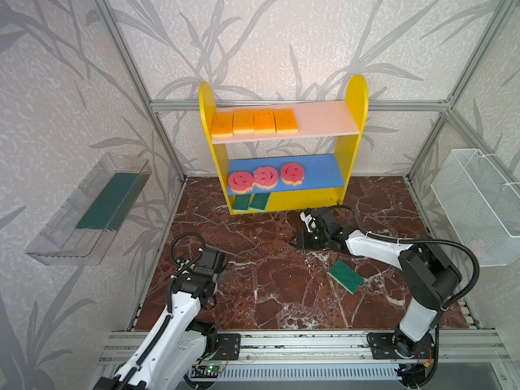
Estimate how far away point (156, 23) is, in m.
0.765
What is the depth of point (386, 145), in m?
1.154
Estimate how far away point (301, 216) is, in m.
0.891
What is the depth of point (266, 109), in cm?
85.0
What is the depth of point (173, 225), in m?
1.047
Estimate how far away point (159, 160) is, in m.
1.082
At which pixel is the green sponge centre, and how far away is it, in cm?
(258, 202), 109.7 cm
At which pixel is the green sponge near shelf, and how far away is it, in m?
(241, 203), 1.092 m
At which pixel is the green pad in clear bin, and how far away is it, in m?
(124, 189), 0.683 m
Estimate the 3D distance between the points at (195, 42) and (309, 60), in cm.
39.4
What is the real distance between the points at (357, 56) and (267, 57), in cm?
31.9
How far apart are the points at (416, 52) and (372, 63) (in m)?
0.148
